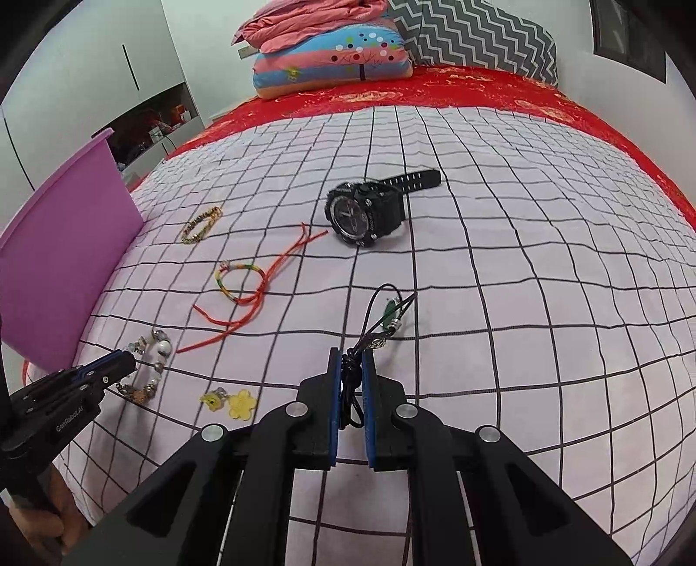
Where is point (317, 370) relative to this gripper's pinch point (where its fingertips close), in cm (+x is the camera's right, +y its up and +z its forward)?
(-2.1, -0.8, 2.8)

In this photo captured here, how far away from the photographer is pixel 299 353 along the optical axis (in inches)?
6.54

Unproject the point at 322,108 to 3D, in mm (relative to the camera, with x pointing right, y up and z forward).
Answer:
(-72, 494, 574)

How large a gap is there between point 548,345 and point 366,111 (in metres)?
0.556

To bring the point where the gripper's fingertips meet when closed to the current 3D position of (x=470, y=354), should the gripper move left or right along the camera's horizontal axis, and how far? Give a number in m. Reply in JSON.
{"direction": "right", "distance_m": 0.071}

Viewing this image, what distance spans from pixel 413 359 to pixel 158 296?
249 millimetres

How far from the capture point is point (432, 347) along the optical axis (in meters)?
0.156

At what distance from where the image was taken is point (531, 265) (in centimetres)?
17.5

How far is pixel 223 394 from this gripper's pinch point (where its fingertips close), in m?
0.093

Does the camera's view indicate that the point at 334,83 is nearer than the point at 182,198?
No

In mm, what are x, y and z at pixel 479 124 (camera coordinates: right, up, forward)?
(245, 326, 385)

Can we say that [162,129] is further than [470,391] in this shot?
Yes

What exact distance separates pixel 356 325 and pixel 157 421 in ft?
0.559

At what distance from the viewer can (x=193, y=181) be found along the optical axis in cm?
38.5

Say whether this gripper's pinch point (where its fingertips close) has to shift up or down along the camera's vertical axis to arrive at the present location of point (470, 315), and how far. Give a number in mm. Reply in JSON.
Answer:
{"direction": "up", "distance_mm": 24}

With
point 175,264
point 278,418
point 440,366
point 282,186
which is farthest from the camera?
point 282,186

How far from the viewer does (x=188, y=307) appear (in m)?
0.210

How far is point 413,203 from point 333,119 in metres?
0.375

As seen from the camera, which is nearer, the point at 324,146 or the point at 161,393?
the point at 161,393

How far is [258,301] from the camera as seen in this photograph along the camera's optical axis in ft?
0.659

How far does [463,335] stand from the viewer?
0.511 feet

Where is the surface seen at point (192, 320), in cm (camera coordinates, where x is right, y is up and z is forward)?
(-13.5, -2.0, 20.0)

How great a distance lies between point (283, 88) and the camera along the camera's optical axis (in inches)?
31.64

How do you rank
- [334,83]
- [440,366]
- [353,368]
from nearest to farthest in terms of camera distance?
1. [353,368]
2. [440,366]
3. [334,83]

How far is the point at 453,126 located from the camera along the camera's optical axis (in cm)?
38.2

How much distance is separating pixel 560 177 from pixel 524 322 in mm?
264

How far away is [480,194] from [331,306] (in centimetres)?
19.5
